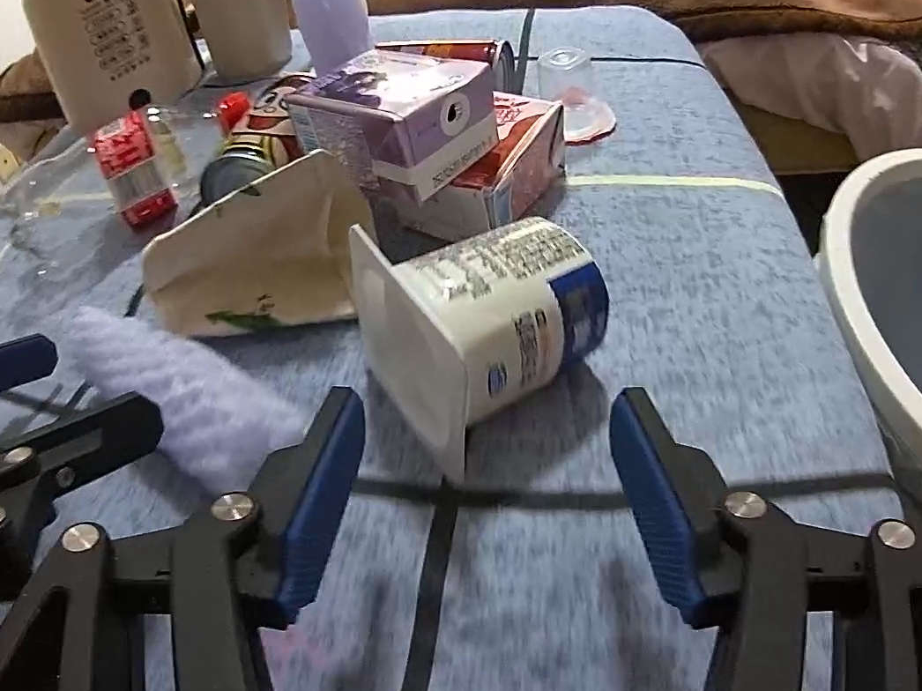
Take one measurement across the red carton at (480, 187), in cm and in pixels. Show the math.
Real size ≈ 8.3 cm
Edge pixels: (433, 238), (560, 102)
Apparent size = √((560 − 433)² + (238 − 102)²) = 186 px
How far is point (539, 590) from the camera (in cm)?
12.3
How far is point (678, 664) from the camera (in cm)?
10.3
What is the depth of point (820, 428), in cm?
14.6
